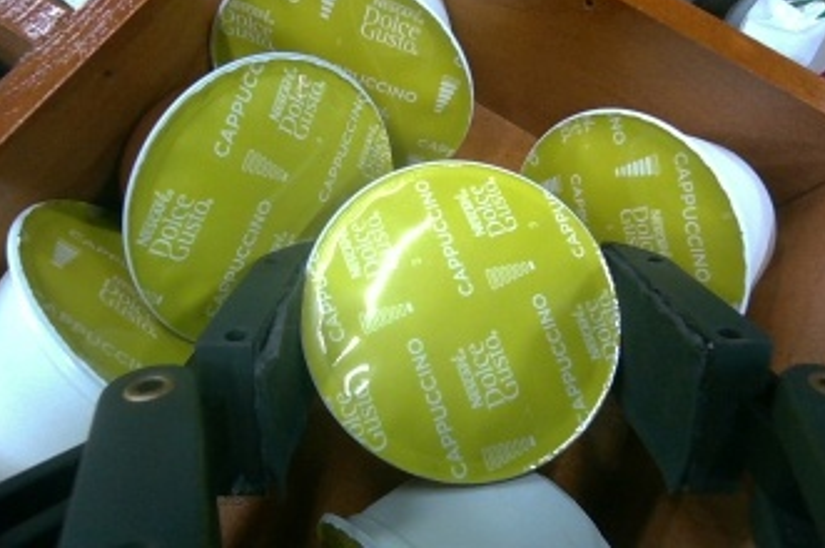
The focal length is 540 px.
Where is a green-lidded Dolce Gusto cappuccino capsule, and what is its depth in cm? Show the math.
Pixel: (664, 193)
Opposite edges: (543, 136), (771, 248)
Span in the image = √((771 - 543)² + (248 - 136)²) = 254 px
Physical span ≈ 4.7 cm
Depth = focal length × physical span / span in the image = 540 × 4.7 / 254 = 10.0 cm
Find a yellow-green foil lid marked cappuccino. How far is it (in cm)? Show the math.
Pixel: (462, 307)
Opposite edges: (459, 163), (459, 481)
Span in the image = 481 - 163 = 318 px
Physical span ≈ 4.6 cm
Depth = focal length × physical span / span in the image = 540 × 4.6 / 318 = 7.8 cm
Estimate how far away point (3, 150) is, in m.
0.076
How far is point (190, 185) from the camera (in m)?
0.081
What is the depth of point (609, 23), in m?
0.103
